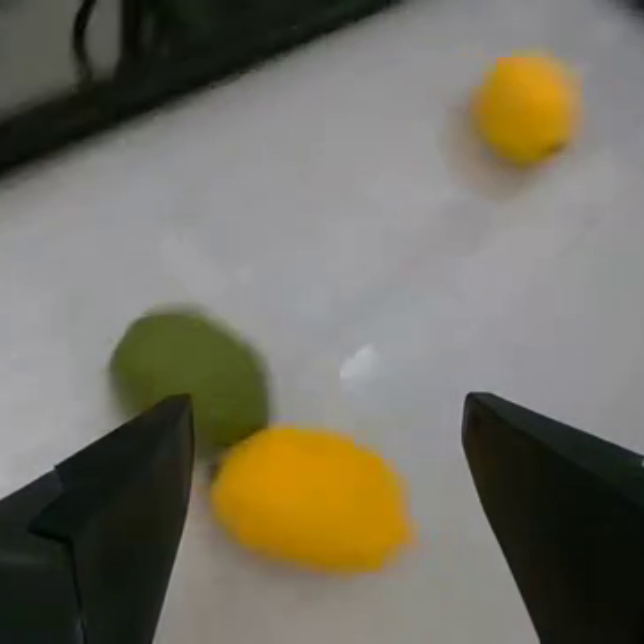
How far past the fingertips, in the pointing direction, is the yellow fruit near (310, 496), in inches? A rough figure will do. 2 inches
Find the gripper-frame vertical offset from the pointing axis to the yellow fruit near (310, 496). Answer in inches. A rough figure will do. down 2 inches
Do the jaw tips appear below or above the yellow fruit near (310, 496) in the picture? above
